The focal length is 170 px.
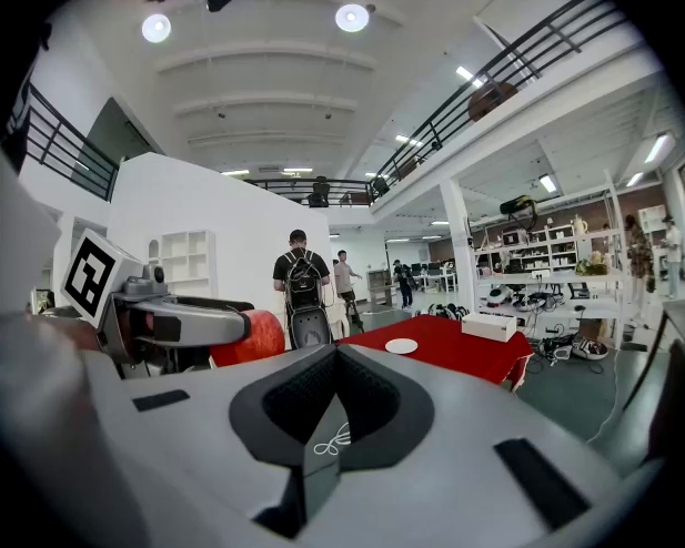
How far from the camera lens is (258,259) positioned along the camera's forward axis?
2189 mm

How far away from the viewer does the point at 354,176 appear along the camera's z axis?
712.2 cm

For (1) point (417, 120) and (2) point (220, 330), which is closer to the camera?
(2) point (220, 330)

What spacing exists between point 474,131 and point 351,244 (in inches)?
174.77

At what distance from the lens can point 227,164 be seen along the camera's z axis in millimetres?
5279

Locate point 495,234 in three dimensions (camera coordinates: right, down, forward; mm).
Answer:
(5384, -1324, 4603)

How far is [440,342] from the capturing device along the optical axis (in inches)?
28.57

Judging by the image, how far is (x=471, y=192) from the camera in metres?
3.173

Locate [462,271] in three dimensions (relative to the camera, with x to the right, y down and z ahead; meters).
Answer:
(1.843, -0.028, 2.270)

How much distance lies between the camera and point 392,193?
346.3 centimetres

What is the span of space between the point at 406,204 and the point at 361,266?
2679 millimetres

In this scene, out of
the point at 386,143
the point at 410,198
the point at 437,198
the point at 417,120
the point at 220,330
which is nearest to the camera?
the point at 220,330

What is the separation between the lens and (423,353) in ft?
2.184

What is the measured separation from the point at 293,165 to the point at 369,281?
566.0 cm

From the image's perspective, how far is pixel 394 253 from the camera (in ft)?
21.131

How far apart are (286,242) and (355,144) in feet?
15.792

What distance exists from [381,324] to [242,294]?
2634mm

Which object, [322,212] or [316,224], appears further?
[322,212]

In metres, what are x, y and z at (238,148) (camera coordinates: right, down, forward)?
(-3.819, -4.564, 4.606)

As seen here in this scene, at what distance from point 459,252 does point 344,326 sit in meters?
2.038

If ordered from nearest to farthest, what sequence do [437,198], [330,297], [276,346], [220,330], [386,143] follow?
1. [220,330]
2. [276,346]
3. [330,297]
4. [437,198]
5. [386,143]

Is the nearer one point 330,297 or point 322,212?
point 330,297

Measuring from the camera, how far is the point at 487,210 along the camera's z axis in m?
4.178
